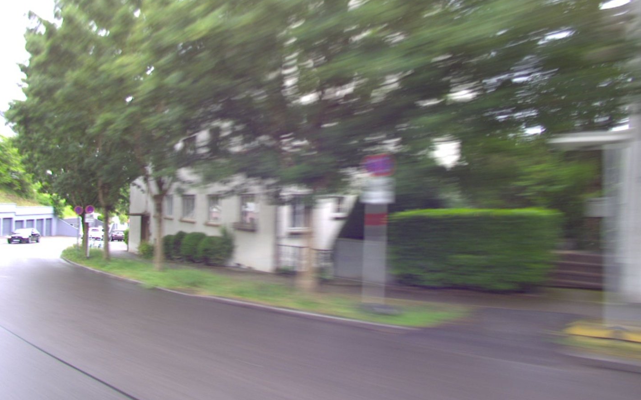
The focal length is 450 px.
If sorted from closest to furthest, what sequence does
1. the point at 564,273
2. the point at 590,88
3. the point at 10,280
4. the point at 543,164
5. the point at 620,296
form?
the point at 590,88
the point at 620,296
the point at 564,273
the point at 10,280
the point at 543,164

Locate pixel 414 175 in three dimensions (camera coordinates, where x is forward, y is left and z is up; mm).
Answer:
(8059, -1608, 408)

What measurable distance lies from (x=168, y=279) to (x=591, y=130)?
11.6 m

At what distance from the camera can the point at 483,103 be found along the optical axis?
7522 mm

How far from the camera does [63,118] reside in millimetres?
13462

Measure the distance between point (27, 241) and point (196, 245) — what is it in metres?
30.3

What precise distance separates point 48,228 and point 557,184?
7247cm

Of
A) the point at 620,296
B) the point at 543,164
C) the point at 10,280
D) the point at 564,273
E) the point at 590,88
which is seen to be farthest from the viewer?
the point at 543,164

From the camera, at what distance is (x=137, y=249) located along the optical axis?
27833 millimetres

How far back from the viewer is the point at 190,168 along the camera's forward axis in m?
11.9

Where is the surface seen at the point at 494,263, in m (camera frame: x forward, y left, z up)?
(10.22, -3.76, -1.35)

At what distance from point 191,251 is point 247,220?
3.43m

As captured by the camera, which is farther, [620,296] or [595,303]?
[620,296]

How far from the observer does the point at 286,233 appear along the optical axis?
15566 mm

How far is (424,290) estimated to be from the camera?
1129 cm

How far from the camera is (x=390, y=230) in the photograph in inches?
515

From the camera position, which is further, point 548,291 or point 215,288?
point 215,288

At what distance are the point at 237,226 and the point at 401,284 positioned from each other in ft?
25.0

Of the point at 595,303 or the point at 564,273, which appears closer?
the point at 595,303

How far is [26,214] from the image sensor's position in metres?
58.7

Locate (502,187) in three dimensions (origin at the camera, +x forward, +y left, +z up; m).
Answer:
(9.61, -3.68, 0.24)

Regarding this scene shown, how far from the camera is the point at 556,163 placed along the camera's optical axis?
13550 millimetres

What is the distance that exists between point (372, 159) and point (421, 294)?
3756 mm
